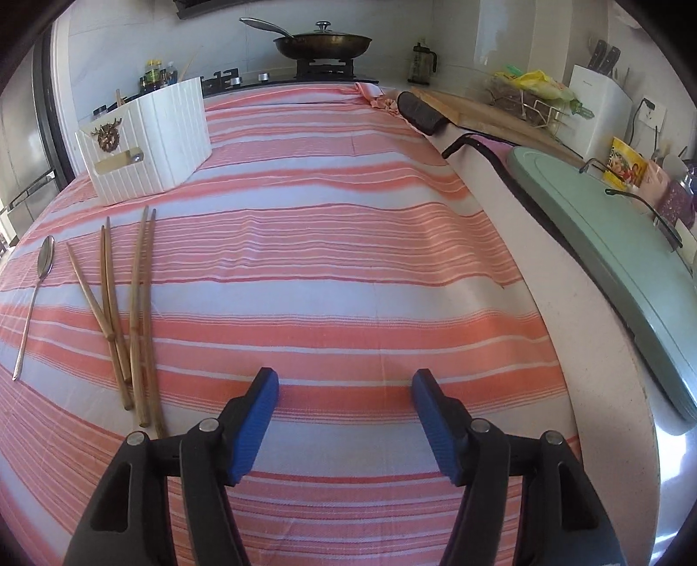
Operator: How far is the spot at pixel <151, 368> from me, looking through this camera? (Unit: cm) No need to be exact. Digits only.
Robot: 12
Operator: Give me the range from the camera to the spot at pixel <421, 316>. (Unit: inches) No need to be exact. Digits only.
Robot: 6
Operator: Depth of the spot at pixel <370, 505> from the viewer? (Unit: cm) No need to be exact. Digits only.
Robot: 9
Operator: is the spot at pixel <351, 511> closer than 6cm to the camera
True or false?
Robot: False.
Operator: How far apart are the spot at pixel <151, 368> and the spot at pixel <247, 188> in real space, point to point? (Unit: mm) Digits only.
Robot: 187
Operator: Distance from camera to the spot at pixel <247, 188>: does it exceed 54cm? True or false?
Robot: False.
